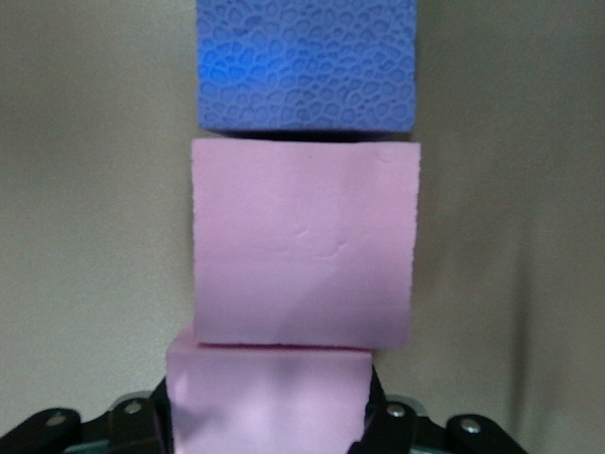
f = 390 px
Please report the distance between the lens and the purple block seen at (305, 242). [inches] Digits only.

4.3

distance camera the surface at (360, 368)
[inches] Digits only.

4.5

ok so the surface at (417, 348) and the surface at (204, 368), which one is further away from the camera in this shot

surface at (417, 348)

Could you estimate how far the surface at (458, 407) is from the camera, in inches? Digits only.

7.0

Depth ordering question: the surface at (435, 153) in front of the surface at (280, 387) relative to the camera?

No.

Report the depth value at the surface at (320, 370). [inches] Digits only.

4.5

